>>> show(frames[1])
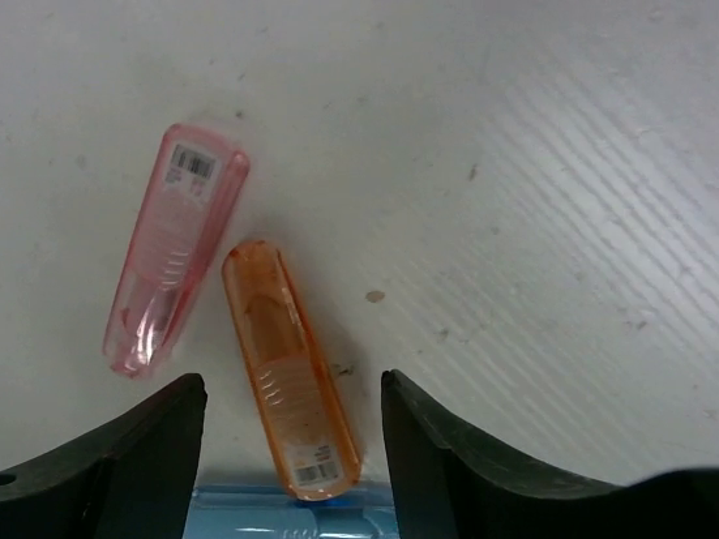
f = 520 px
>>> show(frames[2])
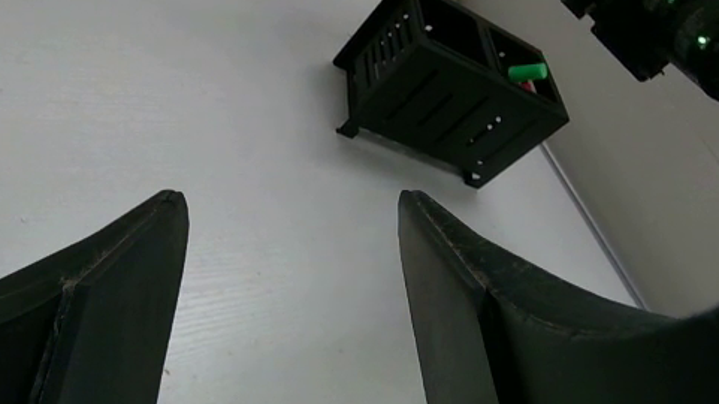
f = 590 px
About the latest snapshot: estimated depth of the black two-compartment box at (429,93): 53.3 cm.
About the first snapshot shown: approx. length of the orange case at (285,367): 8.5 cm.
